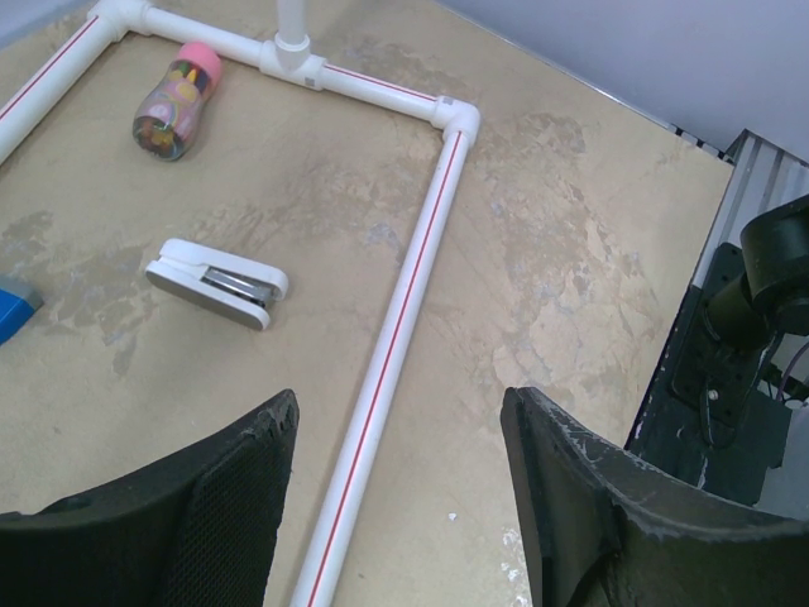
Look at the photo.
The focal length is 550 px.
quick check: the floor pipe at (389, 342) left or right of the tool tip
From what I can see, left.

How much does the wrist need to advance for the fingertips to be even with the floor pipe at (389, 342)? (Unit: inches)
Looks like 7.8 inches.

